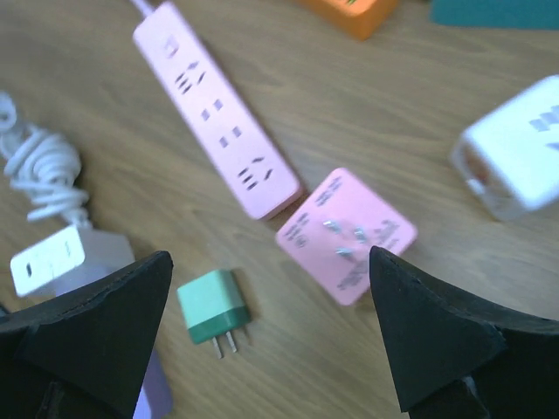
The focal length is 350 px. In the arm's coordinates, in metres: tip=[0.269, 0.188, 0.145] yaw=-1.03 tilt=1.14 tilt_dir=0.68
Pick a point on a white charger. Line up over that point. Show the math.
White charger: pixel (505, 156)
Where the gripper would land: (302, 266)
Gap right in the image ≈ 0.113 m
Gap up in the image ≈ 0.054 m
Image right, in the arm's axes = (cos(yaw), sin(yaw)) = (cos(-1.03), sin(-1.03)) = (0.515, -0.857)
Image up, in the arm's axes = (-sin(yaw), cos(yaw)) = (0.857, 0.515)
Move = gap right × image right + gap up × image up = 0.113 × (0.515, -0.857) + 0.054 × (0.857, 0.515) = (0.104, -0.069) m
Goal = tip + move = (0.269, 0.188) + (0.104, -0.069) = (0.373, 0.119) m
Distance to move = √(0.104² + (-0.069)²) = 0.125 m
Already lined up (within 0.02 m)? 0.125 ≥ 0.02, so no
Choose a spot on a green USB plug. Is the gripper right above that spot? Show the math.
Green USB plug: pixel (212, 305)
Where the gripper would land: (302, 266)
Gap right in the image ≈ -0.076 m
Gap up in the image ≈ -0.022 m
Image right, in the arm's axes = (cos(yaw), sin(yaw)) = (cos(-1.03), sin(-1.03)) = (0.515, -0.857)
Image up, in the arm's axes = (-sin(yaw), cos(yaw)) = (0.857, 0.515)
Move = gap right × image right + gap up × image up = -0.076 × (0.515, -0.857) + (-0.022) × (0.857, 0.515) = (-0.058, 0.054) m
Goal = tip + move = (0.269, 0.188) + (-0.058, 0.054) = (0.211, 0.242) m
Distance to move = √((-0.058)² + 0.054²) = 0.079 m
Lined up (within 0.02 m)? 0.079 ≥ 0.02, so no
